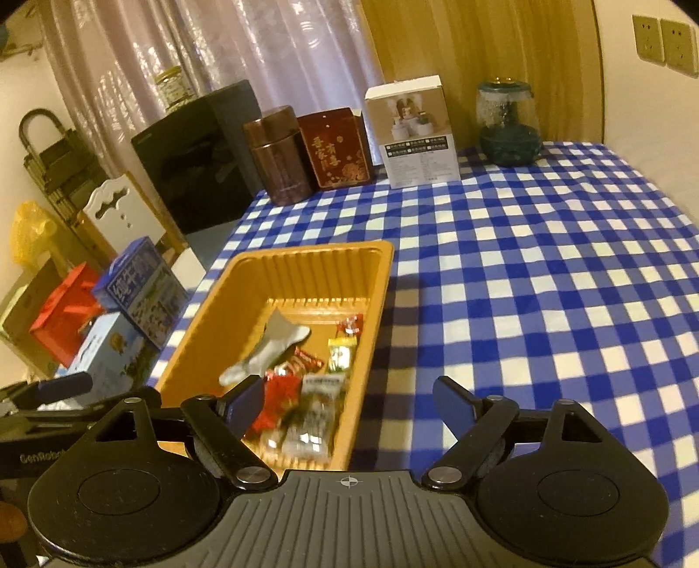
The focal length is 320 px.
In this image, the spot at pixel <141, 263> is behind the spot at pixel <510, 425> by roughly 0.728 m.
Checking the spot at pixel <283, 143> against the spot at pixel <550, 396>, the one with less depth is the spot at pixel <550, 396>.
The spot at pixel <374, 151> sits 0.638 m from the camera.
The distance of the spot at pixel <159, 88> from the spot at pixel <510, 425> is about 1.092 m.
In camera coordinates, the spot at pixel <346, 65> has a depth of 1.167 m.
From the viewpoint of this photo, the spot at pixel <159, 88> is 0.695 m away.
